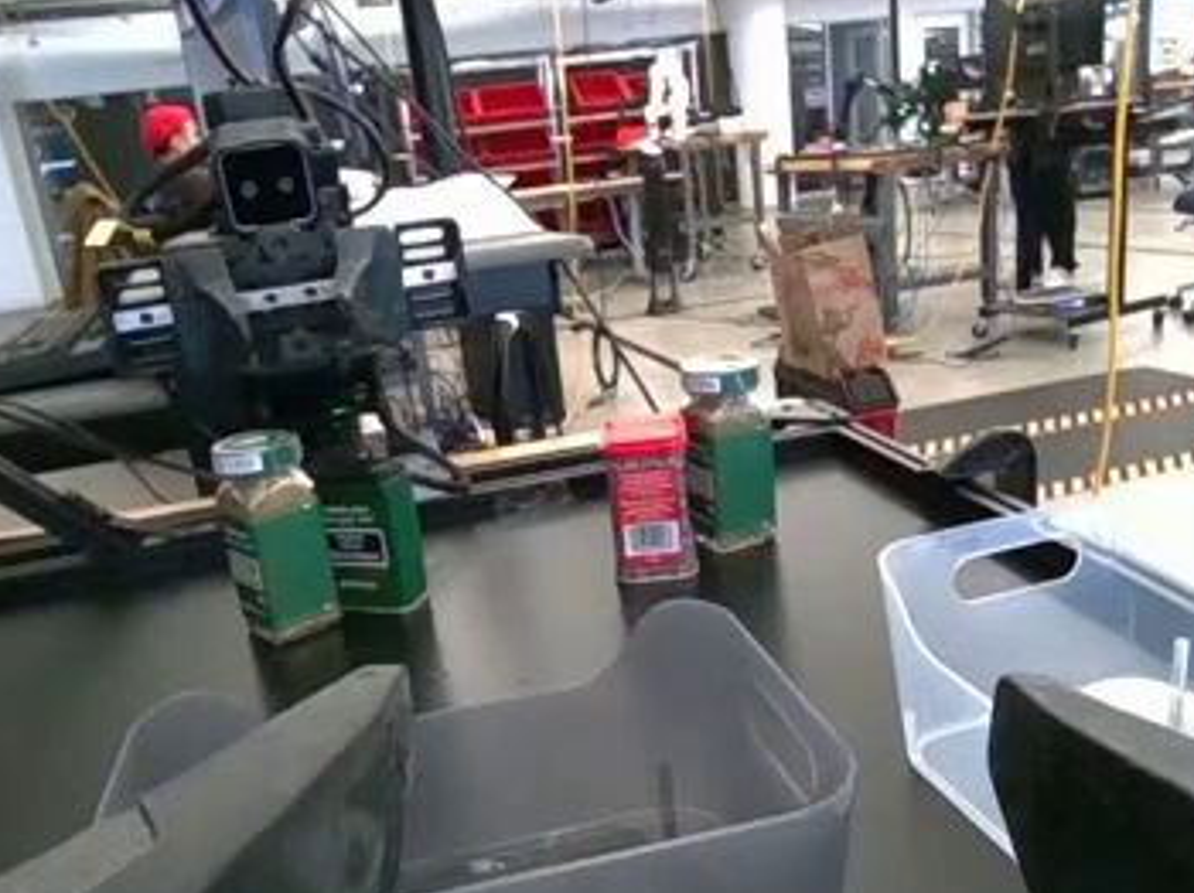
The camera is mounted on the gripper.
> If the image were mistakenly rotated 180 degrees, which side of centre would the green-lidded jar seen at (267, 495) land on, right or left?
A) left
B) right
B
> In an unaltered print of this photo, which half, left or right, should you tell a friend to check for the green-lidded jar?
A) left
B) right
A
